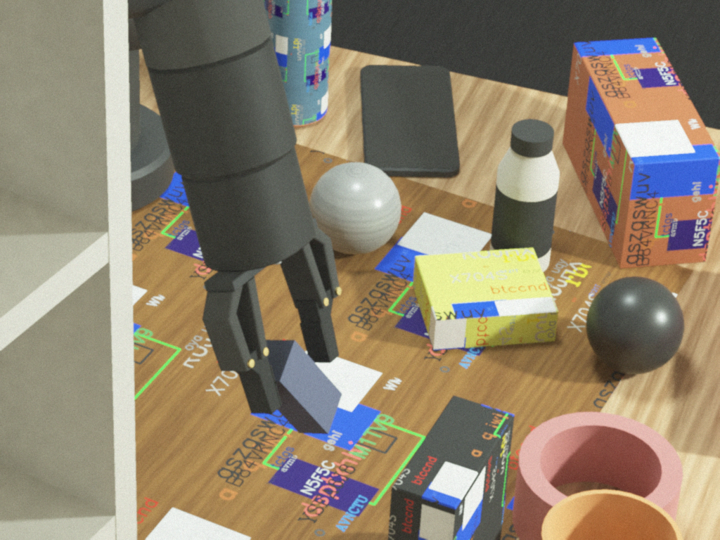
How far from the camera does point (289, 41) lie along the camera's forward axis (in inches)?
69.42

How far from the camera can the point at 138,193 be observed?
5.584 feet

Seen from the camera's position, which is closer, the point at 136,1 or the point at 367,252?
the point at 136,1

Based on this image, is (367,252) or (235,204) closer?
(235,204)

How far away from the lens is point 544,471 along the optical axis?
1469mm

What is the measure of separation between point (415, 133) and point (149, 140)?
0.213 meters

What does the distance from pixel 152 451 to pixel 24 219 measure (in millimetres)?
456

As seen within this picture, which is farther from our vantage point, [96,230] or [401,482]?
[401,482]

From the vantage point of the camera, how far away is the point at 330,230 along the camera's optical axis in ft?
5.409

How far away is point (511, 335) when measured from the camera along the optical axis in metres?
1.602

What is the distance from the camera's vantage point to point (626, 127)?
166.5 centimetres

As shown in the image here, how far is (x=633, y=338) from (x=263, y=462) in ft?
0.859

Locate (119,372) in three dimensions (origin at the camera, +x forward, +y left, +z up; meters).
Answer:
(1.119, 0.116, -0.049)

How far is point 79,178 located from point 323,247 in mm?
306

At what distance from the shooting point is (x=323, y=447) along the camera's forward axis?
151.2 centimetres

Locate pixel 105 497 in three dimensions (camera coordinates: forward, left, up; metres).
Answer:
(1.166, 0.128, -0.115)

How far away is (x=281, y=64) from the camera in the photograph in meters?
1.777
